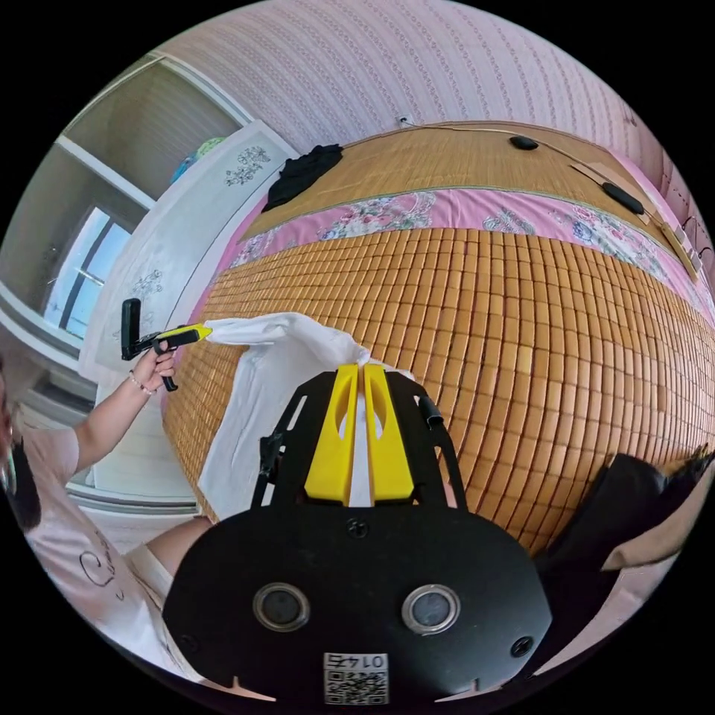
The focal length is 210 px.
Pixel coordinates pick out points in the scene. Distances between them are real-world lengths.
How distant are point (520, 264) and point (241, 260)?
39.04 inches

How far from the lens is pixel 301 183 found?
0.792 metres

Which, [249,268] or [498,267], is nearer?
[498,267]

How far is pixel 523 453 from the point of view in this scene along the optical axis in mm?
194

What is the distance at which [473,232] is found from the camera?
1.047ft

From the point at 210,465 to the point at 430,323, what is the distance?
617mm

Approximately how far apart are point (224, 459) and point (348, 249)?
592mm

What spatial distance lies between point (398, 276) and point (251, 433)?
1.423ft

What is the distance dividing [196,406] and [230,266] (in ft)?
2.181

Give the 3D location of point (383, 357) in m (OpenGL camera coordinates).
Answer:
(0.042, 0.010, -0.327)

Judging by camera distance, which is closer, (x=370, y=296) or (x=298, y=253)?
(x=370, y=296)

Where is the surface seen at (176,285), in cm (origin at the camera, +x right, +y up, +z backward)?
(-93.2, 40.8, -79.8)

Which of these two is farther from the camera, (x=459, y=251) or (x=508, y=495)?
(x=459, y=251)

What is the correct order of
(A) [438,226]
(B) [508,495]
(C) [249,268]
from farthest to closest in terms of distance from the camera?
(C) [249,268] → (A) [438,226] → (B) [508,495]

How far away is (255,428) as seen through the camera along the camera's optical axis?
396 mm

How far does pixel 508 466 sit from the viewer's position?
197 millimetres

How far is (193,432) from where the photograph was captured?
53.7 centimetres

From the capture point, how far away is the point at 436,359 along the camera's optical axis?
0.284m

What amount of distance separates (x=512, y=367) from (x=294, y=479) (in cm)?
28.5

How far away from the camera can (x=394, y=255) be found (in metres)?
0.384

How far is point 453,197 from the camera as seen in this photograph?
0.368m

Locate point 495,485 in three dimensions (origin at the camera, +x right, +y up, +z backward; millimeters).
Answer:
(171, -149, -197)

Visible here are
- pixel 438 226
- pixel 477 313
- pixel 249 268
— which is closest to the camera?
pixel 477 313
